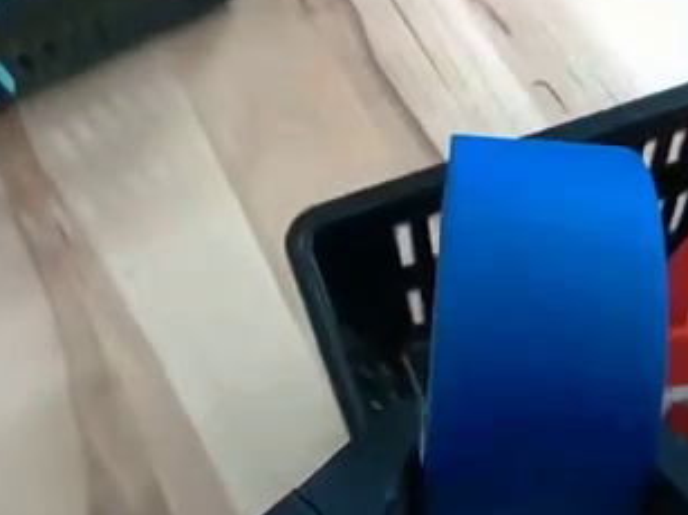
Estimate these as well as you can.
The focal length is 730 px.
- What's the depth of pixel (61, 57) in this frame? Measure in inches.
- Depth: 8.5 in.
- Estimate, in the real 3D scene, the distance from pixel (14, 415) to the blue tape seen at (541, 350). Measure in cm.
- roughly 15.0 cm
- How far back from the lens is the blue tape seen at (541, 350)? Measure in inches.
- Looks like 3.0 in.
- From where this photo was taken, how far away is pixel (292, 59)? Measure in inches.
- Approximately 8.9 in.
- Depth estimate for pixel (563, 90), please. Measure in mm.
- 211 mm from the camera.
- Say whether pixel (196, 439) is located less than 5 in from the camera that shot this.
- Nope.
